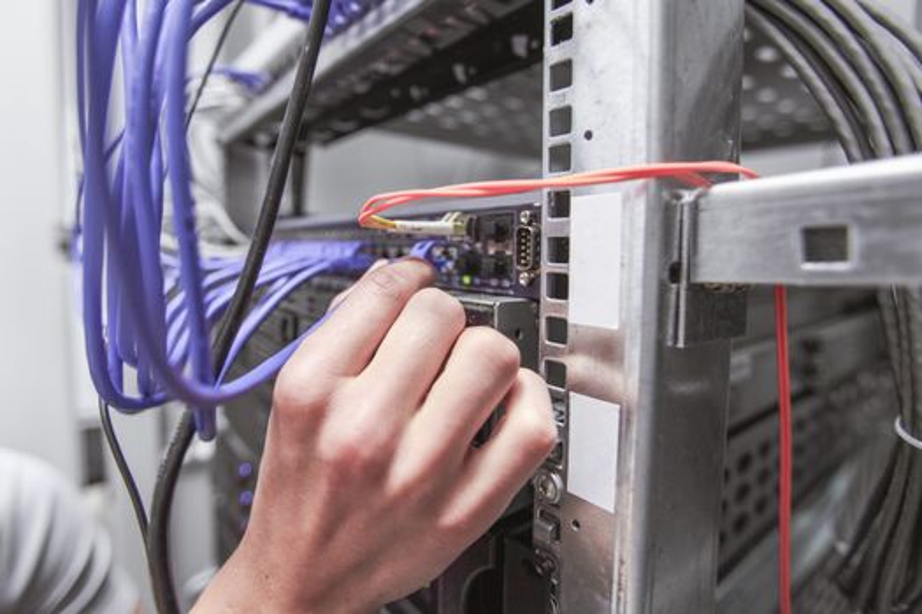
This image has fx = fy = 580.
Would the metal bracket at (699,299) make it through a 50mm-wide passage? True or false? True.
Could you estimate how far the white label sticker at (596,260) is from the camera? 203mm.
Camera distance of the metal bracket at (699,299)? 193mm.
How much does the white label sticker at (596,260) measure along its longest side? 45mm.
